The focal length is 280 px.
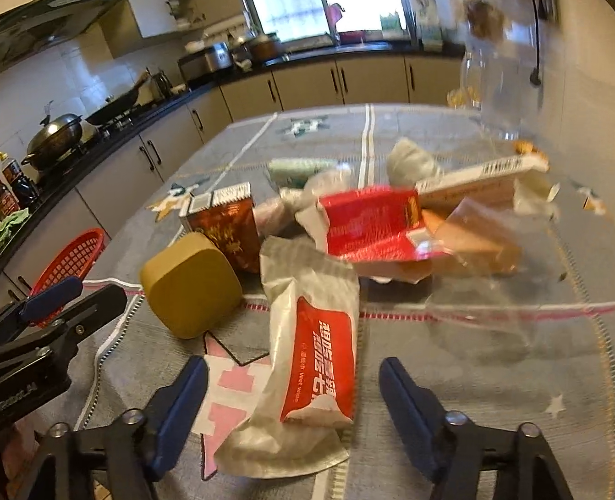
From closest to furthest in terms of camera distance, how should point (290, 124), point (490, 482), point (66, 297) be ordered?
point (490, 482), point (66, 297), point (290, 124)

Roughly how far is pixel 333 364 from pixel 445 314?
0.095m

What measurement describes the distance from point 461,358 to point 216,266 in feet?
0.567

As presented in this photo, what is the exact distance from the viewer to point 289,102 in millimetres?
1501

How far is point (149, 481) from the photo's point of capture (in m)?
0.043

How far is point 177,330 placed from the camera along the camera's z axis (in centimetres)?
18.2

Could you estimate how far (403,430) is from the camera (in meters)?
0.076

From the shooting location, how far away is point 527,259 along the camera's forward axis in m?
0.189

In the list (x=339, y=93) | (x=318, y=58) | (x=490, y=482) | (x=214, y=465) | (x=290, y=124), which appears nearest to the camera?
(x=490, y=482)

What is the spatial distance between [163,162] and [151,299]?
3.976 feet

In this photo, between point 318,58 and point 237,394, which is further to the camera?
point 318,58

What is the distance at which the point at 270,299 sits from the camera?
130 millimetres

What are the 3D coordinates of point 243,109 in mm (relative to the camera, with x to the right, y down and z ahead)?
(-389, -896, 1587)

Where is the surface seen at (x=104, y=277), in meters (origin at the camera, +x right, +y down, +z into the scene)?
(-0.246, 0.026, 0.276)

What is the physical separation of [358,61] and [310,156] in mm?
1264

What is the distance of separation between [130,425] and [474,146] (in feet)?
1.547

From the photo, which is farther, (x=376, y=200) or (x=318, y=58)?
(x=318, y=58)

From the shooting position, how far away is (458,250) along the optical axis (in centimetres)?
17.9

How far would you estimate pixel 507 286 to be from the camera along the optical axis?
0.177 m

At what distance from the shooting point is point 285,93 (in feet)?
4.817

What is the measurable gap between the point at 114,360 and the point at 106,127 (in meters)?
1.488

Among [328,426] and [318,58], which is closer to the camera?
[328,426]

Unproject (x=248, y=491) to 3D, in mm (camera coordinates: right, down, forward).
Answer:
(-31, 129, 108)
